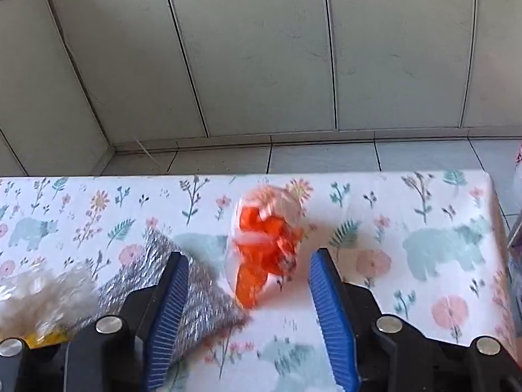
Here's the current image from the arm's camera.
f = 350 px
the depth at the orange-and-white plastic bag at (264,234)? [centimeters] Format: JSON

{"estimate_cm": 18.2}

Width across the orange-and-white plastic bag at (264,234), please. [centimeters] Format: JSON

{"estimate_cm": 3.7}

